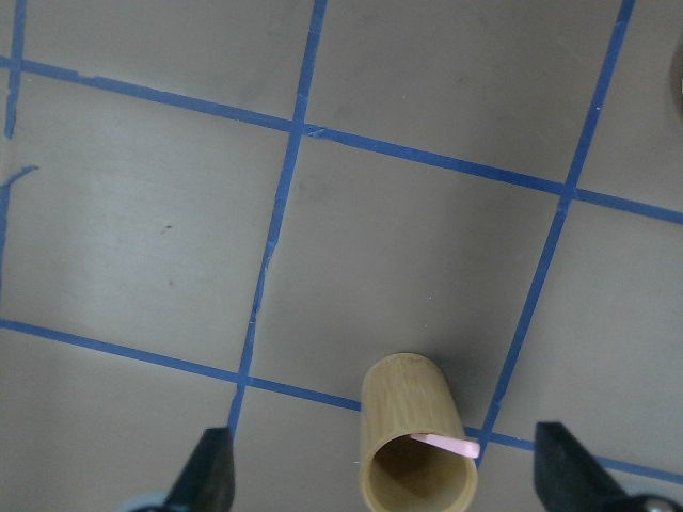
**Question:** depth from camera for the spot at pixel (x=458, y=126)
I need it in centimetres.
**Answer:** Somewhere near 41.2 centimetres.

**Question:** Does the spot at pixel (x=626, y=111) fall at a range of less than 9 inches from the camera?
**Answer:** No.

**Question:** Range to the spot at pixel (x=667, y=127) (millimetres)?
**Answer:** Roughly 405 millimetres.

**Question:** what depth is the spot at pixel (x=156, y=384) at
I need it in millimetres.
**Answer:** Close to 477 millimetres.

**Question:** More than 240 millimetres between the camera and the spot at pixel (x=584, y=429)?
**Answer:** Yes.

